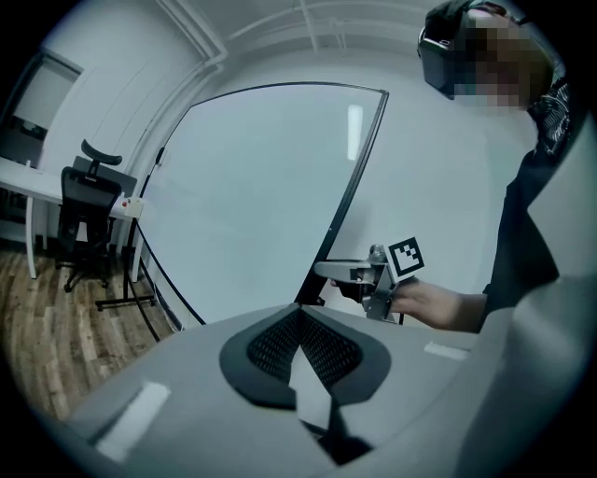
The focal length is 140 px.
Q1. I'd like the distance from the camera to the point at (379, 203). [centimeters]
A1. The point at (379, 203) sits about 57.9 centimeters away.

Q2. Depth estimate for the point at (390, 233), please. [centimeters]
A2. 55.4 centimeters from the camera.

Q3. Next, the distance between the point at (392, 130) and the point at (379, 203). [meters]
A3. I'd say 0.462 meters.

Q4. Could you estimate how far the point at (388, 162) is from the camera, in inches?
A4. Approximately 22.7 inches.

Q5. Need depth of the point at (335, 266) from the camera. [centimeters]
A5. It's 24.8 centimeters away.

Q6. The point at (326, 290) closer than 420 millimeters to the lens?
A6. No

